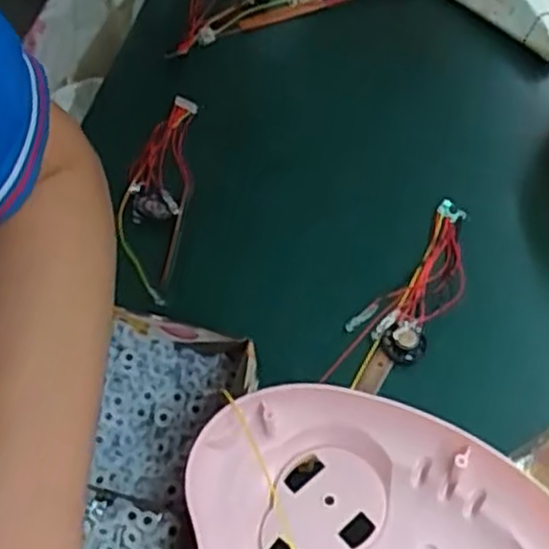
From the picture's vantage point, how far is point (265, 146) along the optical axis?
60.3 centimetres

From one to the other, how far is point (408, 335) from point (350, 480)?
11.3 centimetres

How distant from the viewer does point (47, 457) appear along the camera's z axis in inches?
12.00

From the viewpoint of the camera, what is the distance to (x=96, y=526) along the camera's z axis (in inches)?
14.54

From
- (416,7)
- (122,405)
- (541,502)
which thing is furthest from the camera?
(416,7)

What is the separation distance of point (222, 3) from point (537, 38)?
10.92 inches

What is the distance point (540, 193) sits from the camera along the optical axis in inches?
21.39

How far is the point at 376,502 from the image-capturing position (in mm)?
371

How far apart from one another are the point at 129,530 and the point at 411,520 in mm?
134

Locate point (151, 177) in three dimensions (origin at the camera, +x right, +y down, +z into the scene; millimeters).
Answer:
(-88, -70, 553)

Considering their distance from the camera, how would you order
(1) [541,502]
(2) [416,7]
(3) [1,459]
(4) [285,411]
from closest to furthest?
(3) [1,459]
(1) [541,502]
(4) [285,411]
(2) [416,7]

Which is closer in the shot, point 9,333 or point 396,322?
point 9,333

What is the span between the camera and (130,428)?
0.43 m

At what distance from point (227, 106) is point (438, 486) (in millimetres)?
368

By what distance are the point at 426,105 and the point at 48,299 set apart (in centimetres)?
35.9

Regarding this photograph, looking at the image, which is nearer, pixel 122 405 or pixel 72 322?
pixel 72 322

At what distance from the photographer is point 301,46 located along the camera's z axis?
0.65 meters

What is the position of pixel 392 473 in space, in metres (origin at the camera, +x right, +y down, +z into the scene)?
(0.058, 0.098, 0.379)

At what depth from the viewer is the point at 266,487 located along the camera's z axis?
1.200 ft

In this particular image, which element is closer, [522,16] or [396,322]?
[396,322]

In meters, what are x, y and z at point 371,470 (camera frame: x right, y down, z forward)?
(0.048, 0.097, 0.380)

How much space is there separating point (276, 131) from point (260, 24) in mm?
119

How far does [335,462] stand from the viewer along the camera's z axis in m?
0.39
